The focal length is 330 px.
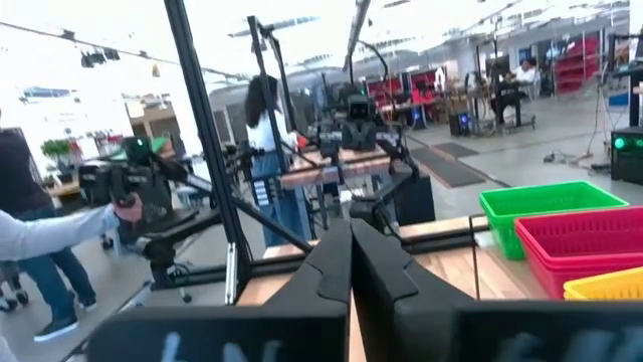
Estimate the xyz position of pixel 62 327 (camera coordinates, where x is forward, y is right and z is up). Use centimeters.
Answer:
(258.7, -207.4, -120.1)

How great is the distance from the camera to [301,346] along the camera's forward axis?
3.4cm

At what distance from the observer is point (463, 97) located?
18.407ft

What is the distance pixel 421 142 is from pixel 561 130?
2130mm

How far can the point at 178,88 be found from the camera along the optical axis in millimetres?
4815

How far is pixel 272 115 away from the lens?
221.3 centimetres

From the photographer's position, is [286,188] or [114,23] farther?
[114,23]

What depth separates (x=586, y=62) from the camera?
517.5cm

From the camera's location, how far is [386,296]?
0.071 metres

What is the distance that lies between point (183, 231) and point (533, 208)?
0.860 metres

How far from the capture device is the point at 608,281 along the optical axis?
266 mm

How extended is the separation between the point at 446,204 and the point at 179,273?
296.0 centimetres

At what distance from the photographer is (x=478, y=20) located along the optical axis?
5.329 meters

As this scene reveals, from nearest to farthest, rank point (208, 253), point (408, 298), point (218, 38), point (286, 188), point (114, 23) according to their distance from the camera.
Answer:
1. point (408, 298)
2. point (286, 188)
3. point (208, 253)
4. point (114, 23)
5. point (218, 38)

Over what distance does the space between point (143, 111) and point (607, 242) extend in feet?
17.458

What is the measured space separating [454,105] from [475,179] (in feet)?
7.286

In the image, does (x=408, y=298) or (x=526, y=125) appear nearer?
(x=408, y=298)

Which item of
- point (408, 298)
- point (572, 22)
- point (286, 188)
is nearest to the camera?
point (408, 298)

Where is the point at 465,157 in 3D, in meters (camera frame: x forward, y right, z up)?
(4.979, 2.250, 0.326)

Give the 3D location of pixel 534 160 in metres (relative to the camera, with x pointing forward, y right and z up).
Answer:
(4.160, 2.788, 0.234)

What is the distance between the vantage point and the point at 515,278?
1.378 ft

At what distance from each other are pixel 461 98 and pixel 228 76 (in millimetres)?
3907

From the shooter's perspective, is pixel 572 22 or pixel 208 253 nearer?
pixel 208 253
